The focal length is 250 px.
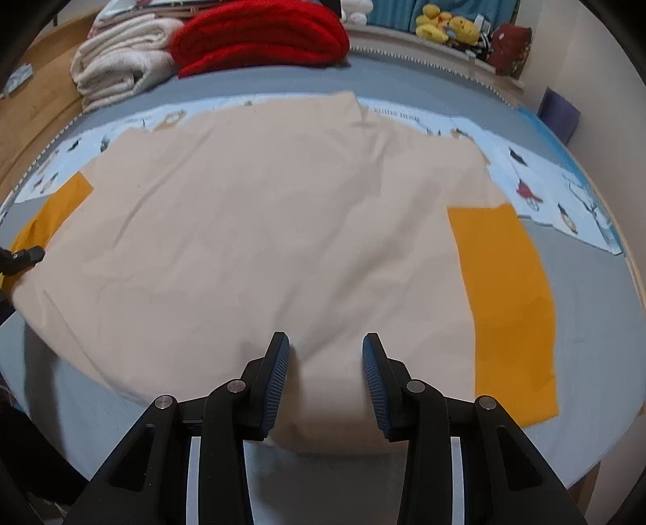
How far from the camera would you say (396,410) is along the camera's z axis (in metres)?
0.072

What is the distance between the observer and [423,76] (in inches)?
25.18

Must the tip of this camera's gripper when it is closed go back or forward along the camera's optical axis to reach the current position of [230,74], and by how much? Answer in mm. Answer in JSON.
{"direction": "forward", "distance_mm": 386}

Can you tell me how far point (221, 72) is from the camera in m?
0.538

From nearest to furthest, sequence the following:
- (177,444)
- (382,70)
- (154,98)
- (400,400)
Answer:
(177,444) → (400,400) → (154,98) → (382,70)

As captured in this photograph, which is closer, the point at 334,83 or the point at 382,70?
the point at 334,83

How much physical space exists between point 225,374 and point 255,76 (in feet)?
2.323

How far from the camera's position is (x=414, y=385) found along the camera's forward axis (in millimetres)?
79

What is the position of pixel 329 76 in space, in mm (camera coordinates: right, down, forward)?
(13, -525, 513)

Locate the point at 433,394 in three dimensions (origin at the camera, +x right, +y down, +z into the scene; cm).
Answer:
(3.7, 4.1, 7.3)

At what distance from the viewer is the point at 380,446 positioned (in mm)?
124

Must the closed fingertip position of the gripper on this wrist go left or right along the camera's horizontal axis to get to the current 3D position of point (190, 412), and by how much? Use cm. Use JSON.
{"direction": "left", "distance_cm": 4.7}

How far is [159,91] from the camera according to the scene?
497mm

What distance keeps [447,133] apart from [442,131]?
1.1 cm

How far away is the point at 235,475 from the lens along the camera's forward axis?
42 millimetres

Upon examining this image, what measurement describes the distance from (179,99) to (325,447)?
2.343 feet

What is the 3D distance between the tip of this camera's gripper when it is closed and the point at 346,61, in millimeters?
911

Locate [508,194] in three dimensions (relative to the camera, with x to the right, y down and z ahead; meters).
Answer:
(0.294, -0.126, 0.306)

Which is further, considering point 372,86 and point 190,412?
point 372,86

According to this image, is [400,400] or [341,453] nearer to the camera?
[400,400]

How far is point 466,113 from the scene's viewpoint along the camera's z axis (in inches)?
18.79

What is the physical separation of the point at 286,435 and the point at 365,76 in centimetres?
78.5

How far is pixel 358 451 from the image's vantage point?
0.124m

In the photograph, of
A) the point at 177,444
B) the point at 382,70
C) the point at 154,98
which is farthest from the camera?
the point at 382,70

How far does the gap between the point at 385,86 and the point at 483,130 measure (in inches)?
10.65

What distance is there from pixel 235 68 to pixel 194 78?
136 mm

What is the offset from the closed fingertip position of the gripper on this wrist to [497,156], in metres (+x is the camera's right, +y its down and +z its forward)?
(0.343, -0.271, 0.241)
